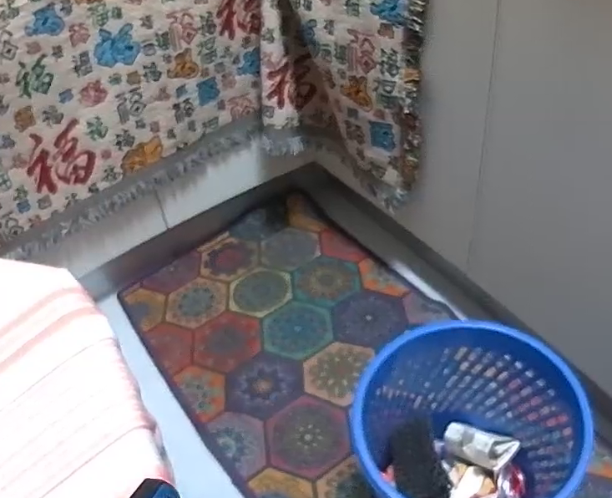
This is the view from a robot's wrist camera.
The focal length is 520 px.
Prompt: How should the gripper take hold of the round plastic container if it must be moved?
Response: It should grip the rim firmly and keep the container upright so that the contents do not spill.

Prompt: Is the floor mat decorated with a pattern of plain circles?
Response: No, the floor mat is decorated with a pattern of ornate hexagons.

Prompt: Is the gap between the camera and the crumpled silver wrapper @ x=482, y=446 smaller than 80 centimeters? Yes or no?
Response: yes

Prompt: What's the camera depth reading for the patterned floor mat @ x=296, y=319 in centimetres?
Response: about 92.4 centimeters

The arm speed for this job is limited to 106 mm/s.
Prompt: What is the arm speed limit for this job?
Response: The arm speed limit for this job is 106 mm/s.

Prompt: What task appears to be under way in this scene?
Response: The task is not certain, but it may involve placing rubbish into a bin or taking items out of it.

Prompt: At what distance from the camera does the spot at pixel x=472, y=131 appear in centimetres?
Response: about 66.4 centimeters

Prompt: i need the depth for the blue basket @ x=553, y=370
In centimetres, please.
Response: about 50.3 centimeters

